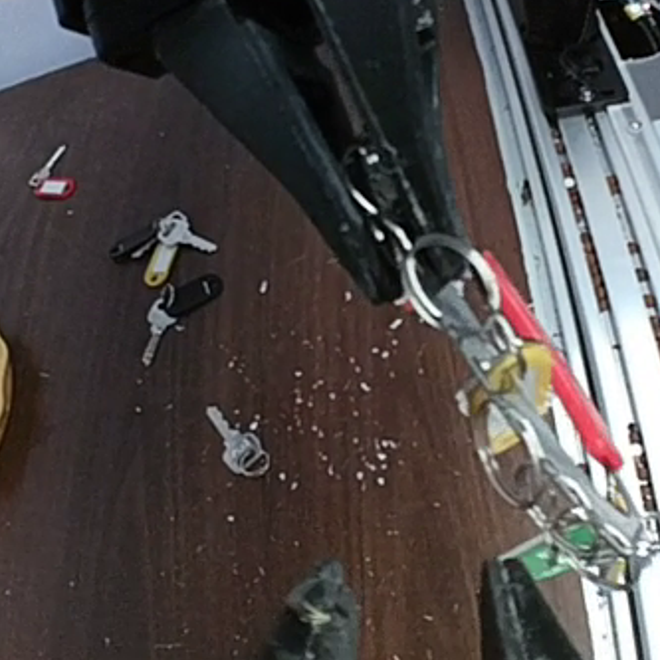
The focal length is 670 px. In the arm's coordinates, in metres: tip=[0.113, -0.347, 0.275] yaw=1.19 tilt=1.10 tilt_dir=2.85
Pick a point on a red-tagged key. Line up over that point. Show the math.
Red-tagged key: at (587, 423)
Going straight down, the gripper lands at: (519, 651)
Gap right in the image ≈ 0.033 m
Gap up in the image ≈ 0.051 m
Image right, in the arm's axes = (cos(yaw), sin(yaw)) = (cos(1.19), sin(1.19)) = (0.372, 0.928)
Image up, in the arm's axes = (-sin(yaw), cos(yaw)) = (-0.928, 0.372)
Move = gap right × image right + gap up × image up = 0.033 × (0.372, 0.928) + 0.051 × (-0.928, 0.372) = (-0.035, 0.050) m
Goal = tip + move = (0.113, -0.347) + (-0.035, 0.050) = (0.078, -0.297) m
Length of the move = √((-0.035)² + 0.050²) = 0.061 m
Lined up to begin with (within 0.02 m)? 0.061 ≥ 0.02, so no
